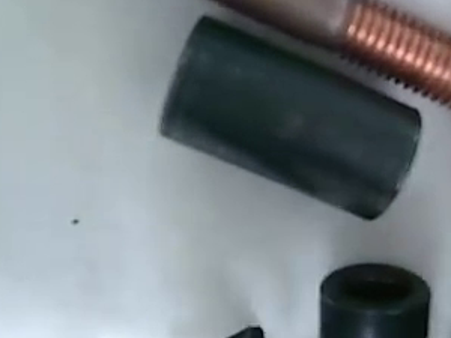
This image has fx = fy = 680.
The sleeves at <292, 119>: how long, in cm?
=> Roughly 4 cm.
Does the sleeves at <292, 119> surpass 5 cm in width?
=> No.
